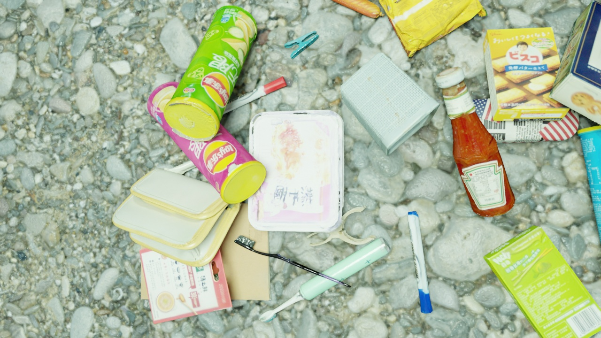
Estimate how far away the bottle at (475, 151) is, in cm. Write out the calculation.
Opposite edges: (449, 68), (497, 215)
Real size across the line of sight ~ 20.4 cm
Size in the image = sqrt((497 - 449)**2 + (215 - 68)**2) = 155 px
Focal length ~ 430 px
Distance from the camera = focal length * real size / size in the image = 430 * 20.4 / 155 = 56.6 cm
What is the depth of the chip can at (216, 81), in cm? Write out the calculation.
Opposite edges: (236, 6), (184, 137)
Real size across the line of sight ~ 19.9 cm
Size in the image = sqrt((236 - 184)**2 + (137 - 6)**2) = 141 px
Distance from the camera = focal length * real size / size in the image = 430 * 19.9 / 141 = 60.7 cm
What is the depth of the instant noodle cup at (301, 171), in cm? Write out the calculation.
Opposite edges: (295, 110), (295, 232)
Real size across the line of sight ~ 18.0 cm
Size in the image = 232 - 110 = 122 px
Distance from the camera = focal length * real size / size in the image = 430 * 18.0 / 122 = 63.4 cm
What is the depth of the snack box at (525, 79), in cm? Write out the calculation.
Opposite edges: (525, 28), (525, 119)
Real size across the line of sight ~ 12.4 cm
Size in the image = 119 - 28 = 91 px
Distance from the camera = focal length * real size / size in the image = 430 * 12.4 / 91 = 58.6 cm
